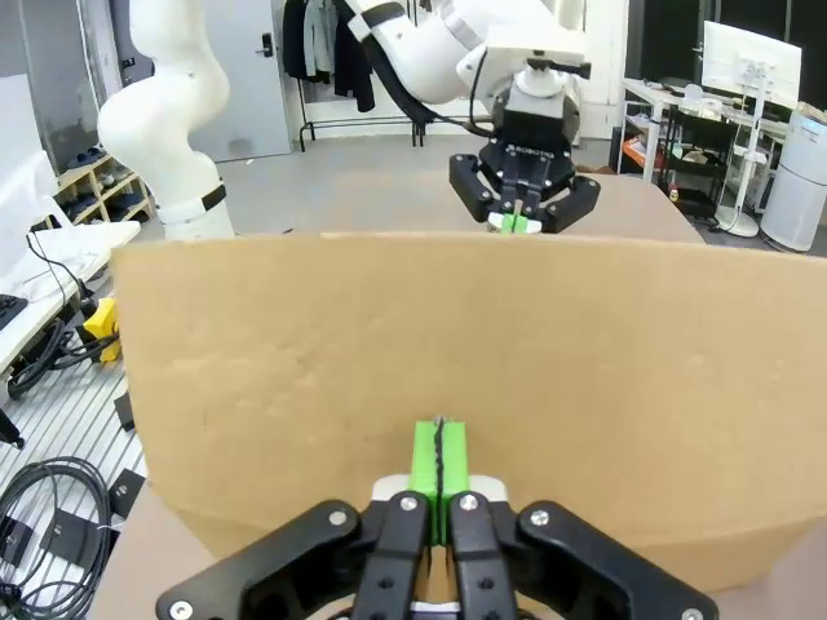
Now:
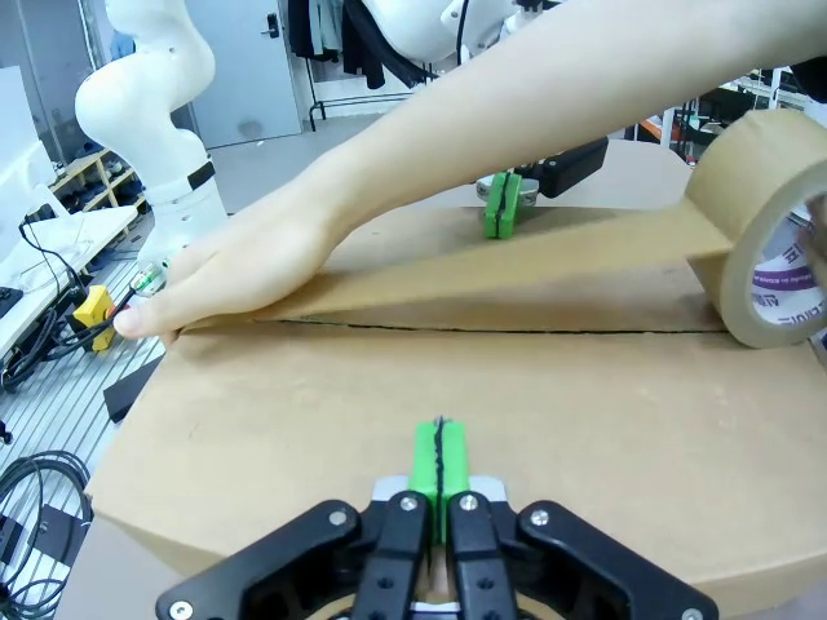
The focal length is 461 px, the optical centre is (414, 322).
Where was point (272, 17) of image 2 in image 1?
[266, 36]
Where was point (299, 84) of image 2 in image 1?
[290, 104]
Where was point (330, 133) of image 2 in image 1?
[319, 154]
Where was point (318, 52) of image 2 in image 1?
[311, 73]
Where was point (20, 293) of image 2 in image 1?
[24, 302]
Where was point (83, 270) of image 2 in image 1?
[88, 282]
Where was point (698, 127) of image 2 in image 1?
[681, 156]
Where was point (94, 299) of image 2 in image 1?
[104, 311]
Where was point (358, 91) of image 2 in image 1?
[348, 113]
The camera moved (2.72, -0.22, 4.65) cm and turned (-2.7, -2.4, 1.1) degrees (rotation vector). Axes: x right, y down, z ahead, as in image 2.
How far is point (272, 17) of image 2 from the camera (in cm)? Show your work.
Match in image 1: (266, 36)
Lens distortion: too large to triangulate
Depth by eye ≈ 299.1 cm
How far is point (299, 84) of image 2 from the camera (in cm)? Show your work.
Match in image 1: (290, 104)
Lens distortion: too large to triangulate
Depth by eye ≈ 356.5 cm
